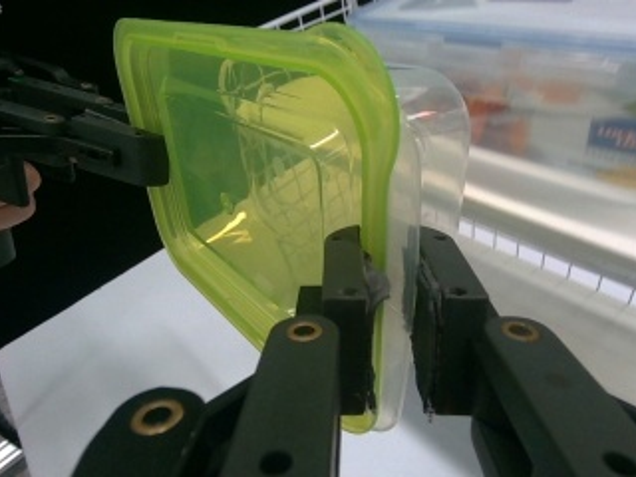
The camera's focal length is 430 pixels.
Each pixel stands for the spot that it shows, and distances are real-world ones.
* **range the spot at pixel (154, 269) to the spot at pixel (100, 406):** 7.5 in.
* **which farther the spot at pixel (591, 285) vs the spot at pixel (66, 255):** The spot at pixel (66, 255).
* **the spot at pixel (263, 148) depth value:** 6.9 in.
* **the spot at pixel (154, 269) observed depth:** 22.5 in.
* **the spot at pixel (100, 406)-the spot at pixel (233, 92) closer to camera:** The spot at pixel (233, 92).
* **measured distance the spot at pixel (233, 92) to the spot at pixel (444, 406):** 5.5 in.
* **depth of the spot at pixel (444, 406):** 3.0 in.
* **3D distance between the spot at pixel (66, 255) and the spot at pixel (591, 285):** 41.8 in.
